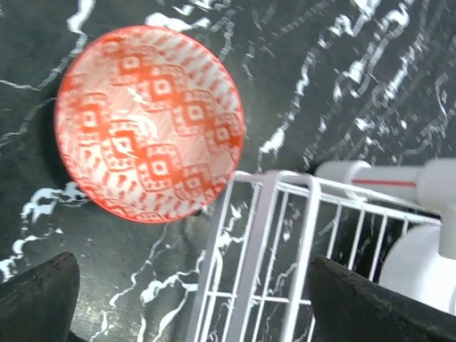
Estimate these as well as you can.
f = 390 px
Suppose the red-and-white patterned bowl @ (151, 116) moved straight down the image without any sideways drift. Would it end up in the right half of the frame?
Answer: no
Which side should I shove the red-and-white patterned bowl @ (151, 116) from, left or right, so it slides out of the frame across the more distant side edge?
Answer: left
